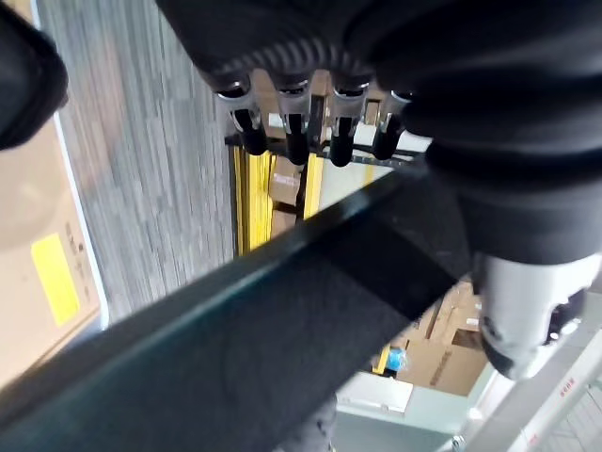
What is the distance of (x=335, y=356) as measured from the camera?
0.12 metres

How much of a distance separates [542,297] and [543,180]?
0.04 meters

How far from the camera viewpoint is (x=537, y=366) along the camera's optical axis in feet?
0.43

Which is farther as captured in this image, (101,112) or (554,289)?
(101,112)

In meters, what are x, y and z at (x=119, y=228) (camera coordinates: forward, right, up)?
(0.981, -0.630, 0.043)

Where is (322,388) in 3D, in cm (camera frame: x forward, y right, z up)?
(12.1, 0.6, -6.1)

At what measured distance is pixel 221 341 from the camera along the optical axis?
0.353ft

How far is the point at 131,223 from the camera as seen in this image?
1031mm

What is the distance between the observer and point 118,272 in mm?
1010

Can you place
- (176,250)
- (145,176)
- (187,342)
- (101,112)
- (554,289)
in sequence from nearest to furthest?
(554,289)
(187,342)
(101,112)
(145,176)
(176,250)

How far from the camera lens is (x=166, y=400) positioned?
100 millimetres

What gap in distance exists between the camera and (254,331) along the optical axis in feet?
0.37

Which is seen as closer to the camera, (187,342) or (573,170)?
(573,170)

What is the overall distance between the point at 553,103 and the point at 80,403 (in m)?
0.15

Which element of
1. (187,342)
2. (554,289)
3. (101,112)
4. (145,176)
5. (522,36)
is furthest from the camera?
(145,176)

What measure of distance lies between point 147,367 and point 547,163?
127 millimetres

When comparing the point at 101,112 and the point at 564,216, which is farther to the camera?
the point at 101,112

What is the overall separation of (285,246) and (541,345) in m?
0.11

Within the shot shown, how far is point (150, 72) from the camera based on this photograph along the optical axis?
0.99 m

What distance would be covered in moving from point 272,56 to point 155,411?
0.12 m

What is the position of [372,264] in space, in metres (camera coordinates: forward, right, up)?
(0.131, 0.029, -0.010)

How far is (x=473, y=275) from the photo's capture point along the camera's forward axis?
100mm

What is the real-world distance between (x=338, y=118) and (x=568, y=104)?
9.4 cm
